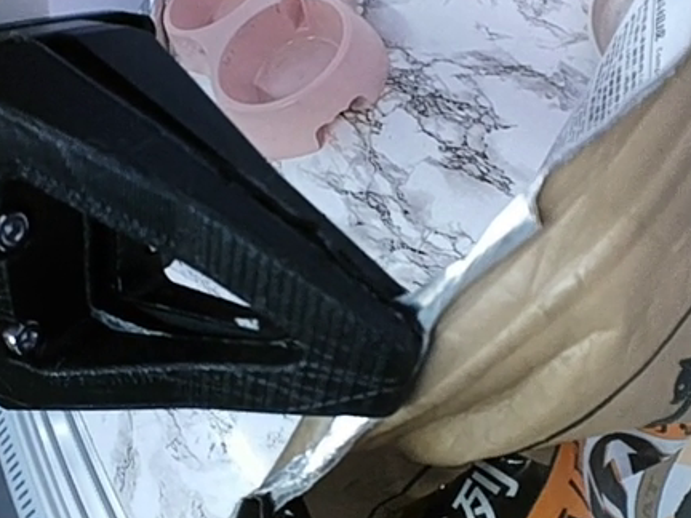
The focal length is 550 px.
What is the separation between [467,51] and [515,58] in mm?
42

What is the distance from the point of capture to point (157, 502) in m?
0.382

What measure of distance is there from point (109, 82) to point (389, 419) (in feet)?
0.224

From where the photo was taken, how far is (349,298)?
0.229ft

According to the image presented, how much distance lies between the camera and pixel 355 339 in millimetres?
70

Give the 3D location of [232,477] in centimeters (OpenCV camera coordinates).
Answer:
(-7.7, 15.7, 37.0)

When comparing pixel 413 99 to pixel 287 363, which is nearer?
pixel 287 363

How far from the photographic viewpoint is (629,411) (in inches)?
2.67

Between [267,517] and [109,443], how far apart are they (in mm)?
399

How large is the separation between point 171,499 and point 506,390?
1.248ft

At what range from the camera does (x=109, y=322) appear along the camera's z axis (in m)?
0.098

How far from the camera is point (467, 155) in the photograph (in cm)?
40.0

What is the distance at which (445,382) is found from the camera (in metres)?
0.071

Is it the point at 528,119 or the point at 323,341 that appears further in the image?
the point at 528,119

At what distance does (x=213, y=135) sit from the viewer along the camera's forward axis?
79 mm

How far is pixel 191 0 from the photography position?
0.558m

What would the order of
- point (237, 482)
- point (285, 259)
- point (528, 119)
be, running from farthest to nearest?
point (528, 119) → point (237, 482) → point (285, 259)

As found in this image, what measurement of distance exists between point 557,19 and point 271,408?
0.444 m

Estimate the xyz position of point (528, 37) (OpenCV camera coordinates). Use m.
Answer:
(0.156, -0.179, 0.417)

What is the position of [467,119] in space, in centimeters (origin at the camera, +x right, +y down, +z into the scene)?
(9.6, -10.6, 41.1)

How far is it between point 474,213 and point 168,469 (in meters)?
0.297

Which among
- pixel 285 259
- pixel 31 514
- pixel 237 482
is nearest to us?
pixel 285 259

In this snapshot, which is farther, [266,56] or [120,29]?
[266,56]
